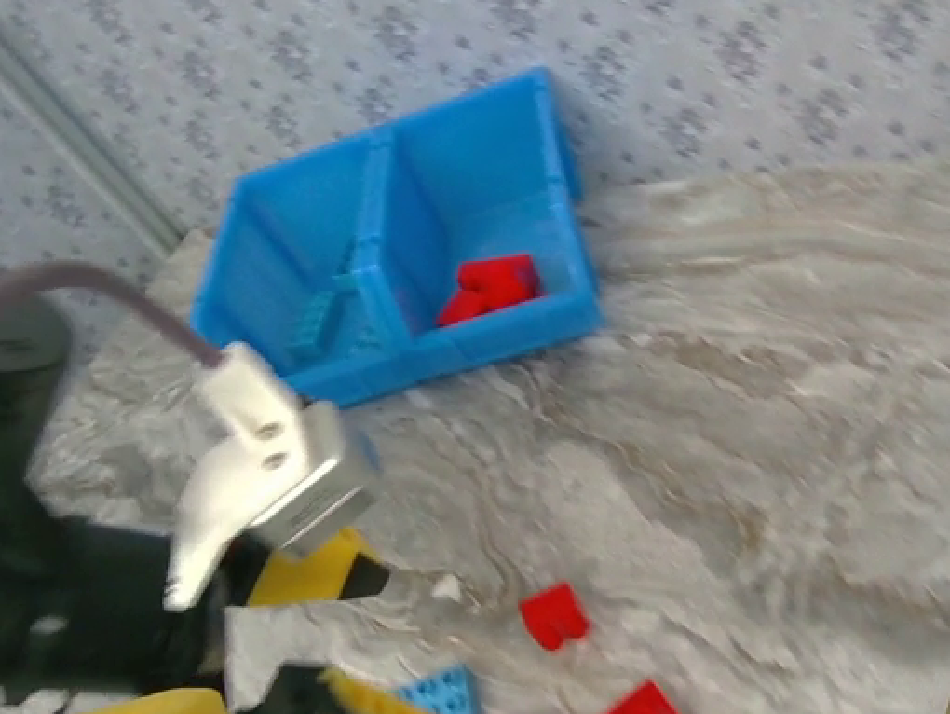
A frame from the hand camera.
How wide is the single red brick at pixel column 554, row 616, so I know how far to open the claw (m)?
0.033 m
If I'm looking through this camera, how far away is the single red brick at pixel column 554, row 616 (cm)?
41.8 cm
